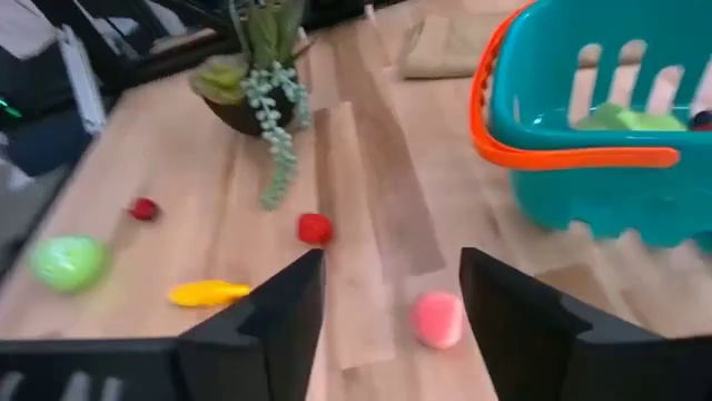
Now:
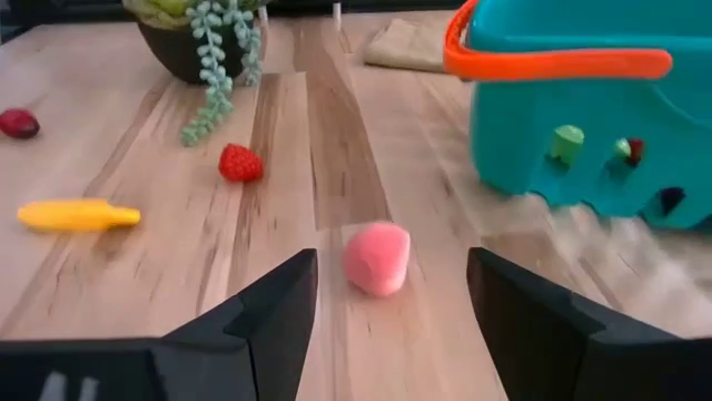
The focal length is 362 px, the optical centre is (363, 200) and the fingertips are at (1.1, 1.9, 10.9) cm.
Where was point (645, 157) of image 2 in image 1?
[678, 211]
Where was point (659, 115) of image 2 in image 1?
[680, 186]
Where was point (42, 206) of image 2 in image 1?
[184, 290]
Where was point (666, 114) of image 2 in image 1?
[688, 185]
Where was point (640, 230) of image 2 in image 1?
[691, 254]
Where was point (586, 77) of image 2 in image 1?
[602, 166]
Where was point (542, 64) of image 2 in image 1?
[562, 158]
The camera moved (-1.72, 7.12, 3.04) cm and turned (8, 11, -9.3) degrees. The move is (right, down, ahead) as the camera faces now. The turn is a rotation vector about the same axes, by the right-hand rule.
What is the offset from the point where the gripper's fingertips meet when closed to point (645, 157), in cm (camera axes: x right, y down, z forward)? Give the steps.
Same point in image 1: (678, 211)
Lens distortion: small
With the camera's turn undone = (678, 211) rotated by (-8, -11, 9.3) degrees = (569, 298)
Parallax in y = 298 − 157 = 141 px
Pixels from centre = 298 − 200 = 98 px
Depth = (focal length × move down − pixels from centre × move ahead) ÷ parallax = (362 × 7.12 − 98 × 3.04) ÷ 141 = (2577.44 − 297.92) ÷ 141 = 2279.52 ÷ 141 = 16.2 cm
Right of the camera ≈ 12.8 cm
Down from the camera ≈ -1.9 cm
From the fingertips = (right, down, depth) − fingertips = (12.8, -1.9, 16.2) − (1.1, 1.9, 10.9) = (11.7, -3.8, 5.3) cm
Between the fingers? no
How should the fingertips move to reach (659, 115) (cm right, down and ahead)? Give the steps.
Same point in image 1: (680, 186)
Lens distortion: small
With the camera's turn undone = (680, 186) rotated by (-8, -11, 9.3) degrees = (572, 275)
Parallax in y = 275 − 115 = 160 px
Pixels from centre = 275 − 200 = 75 px
Depth = (focal length × move down − pixels from centre × move ahead) ÷ parallax = (362 × 7.12 − 75 × 3.04) ÷ 160 = (2577.44 − 228) ÷ 160 = 2349.44 ÷ 160 = 14.7 cm
Right of the camera ≈ 12.2 cm
Down from the camera ≈ -3.5 cm
From the fingertips = (right, down, depth) − fingertips = (12.2, -3.5, 14.7) − (1.1, 1.9, 10.9) = (11.1, -5.4, 3.8) cm
Between the fingers? no
